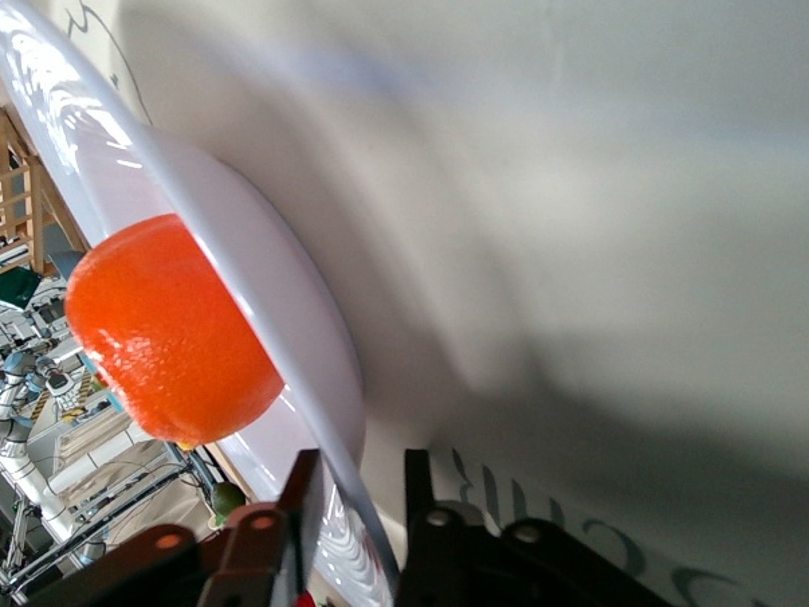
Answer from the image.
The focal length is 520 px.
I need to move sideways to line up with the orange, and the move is 5.4 cm left.
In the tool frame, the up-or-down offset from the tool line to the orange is 5.3 cm up.
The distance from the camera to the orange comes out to 14.0 cm.
